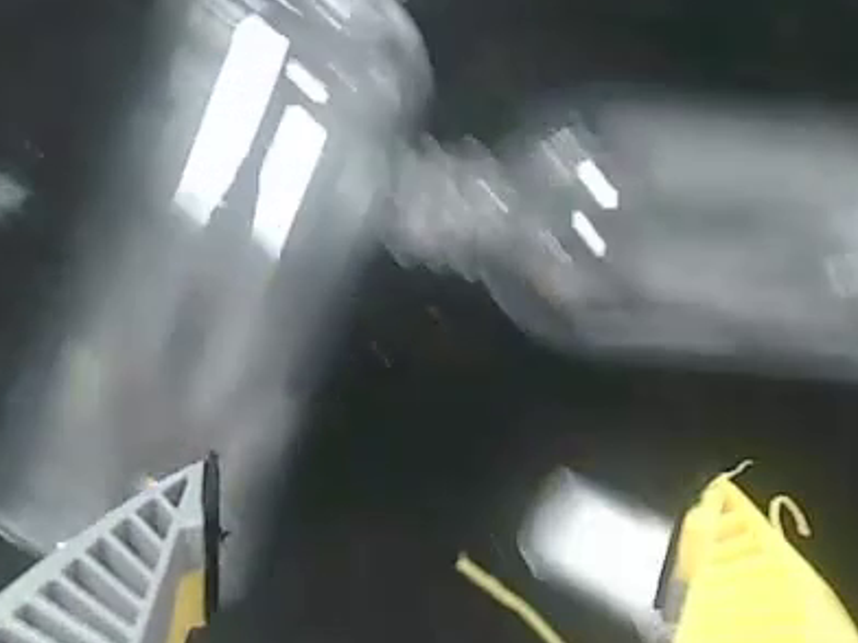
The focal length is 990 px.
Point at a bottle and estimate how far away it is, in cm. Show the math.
Position in the image: (226, 241)
Opposite edges: (110, 169), (360, 264)
Size in pixels = √((360 − 110)² + (264 − 169)²) = 267 px
True size ≈ 4.7 cm
Depth = focal length × true size ÷ size in pixels = 990 × 4.7 ÷ 267 = 17.4 cm
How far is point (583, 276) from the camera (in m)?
0.161
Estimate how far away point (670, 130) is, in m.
0.155
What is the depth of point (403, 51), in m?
0.181
